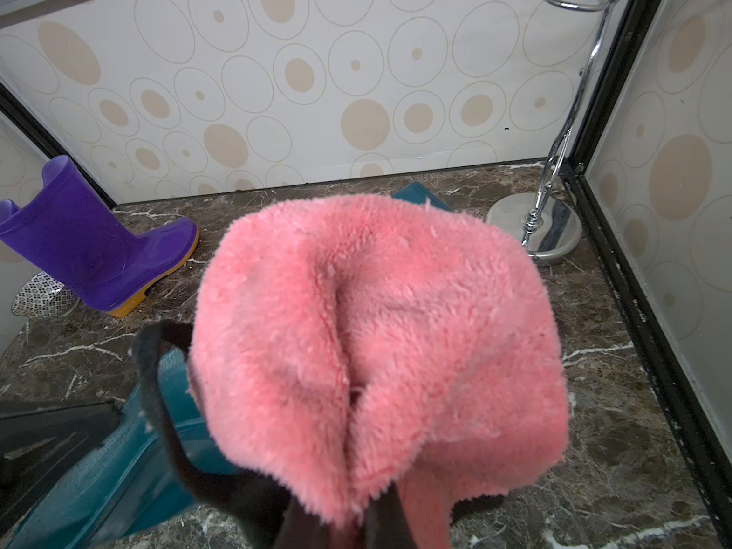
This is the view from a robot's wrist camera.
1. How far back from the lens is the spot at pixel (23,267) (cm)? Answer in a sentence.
Looking through the camera, the spot at pixel (23,267) is about 67.5 centimeters away.
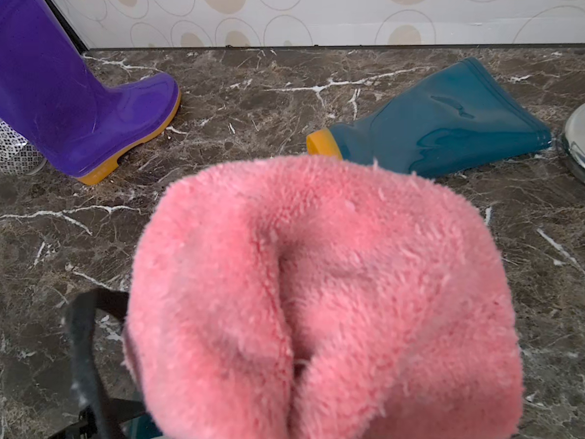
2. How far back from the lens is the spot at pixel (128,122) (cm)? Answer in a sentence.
Looking through the camera, the spot at pixel (128,122) is about 56.8 centimeters away.
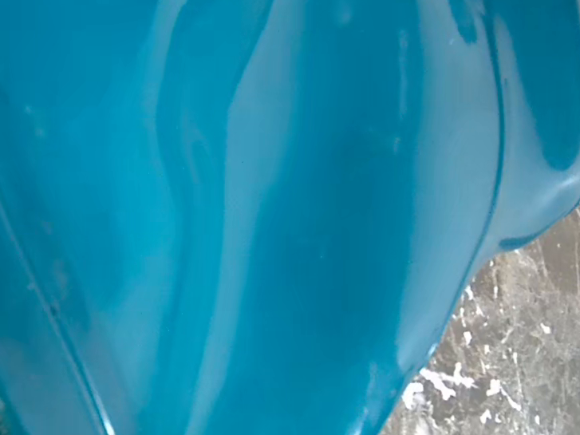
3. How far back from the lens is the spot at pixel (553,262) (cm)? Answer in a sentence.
Looking through the camera, the spot at pixel (553,262) is about 34.8 centimeters away.
